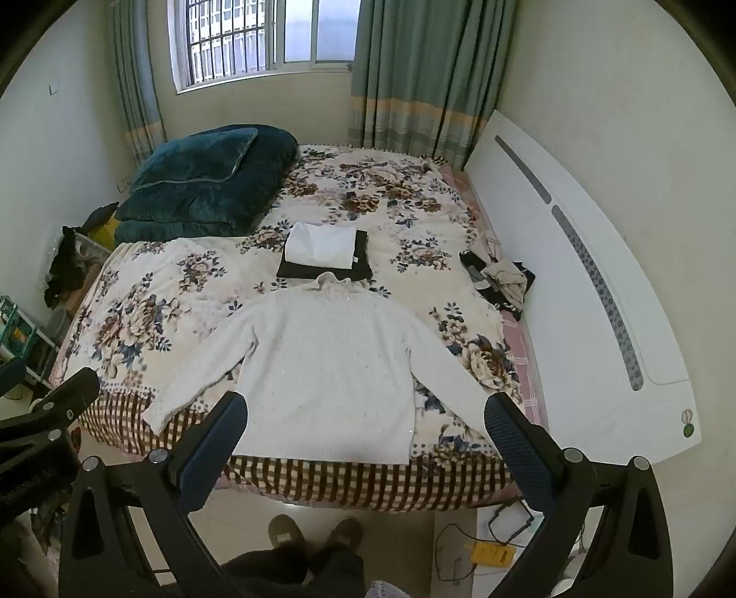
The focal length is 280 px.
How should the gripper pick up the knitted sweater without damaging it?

Pinch gently and avoid snagging the knit.

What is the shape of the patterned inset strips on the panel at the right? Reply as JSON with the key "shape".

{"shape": "long and narrow"}

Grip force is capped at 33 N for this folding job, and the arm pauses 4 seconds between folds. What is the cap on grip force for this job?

The grip force is capped at 33 N.

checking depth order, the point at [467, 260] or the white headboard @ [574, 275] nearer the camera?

the white headboard @ [574, 275]

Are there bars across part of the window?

Yes, on the left part.

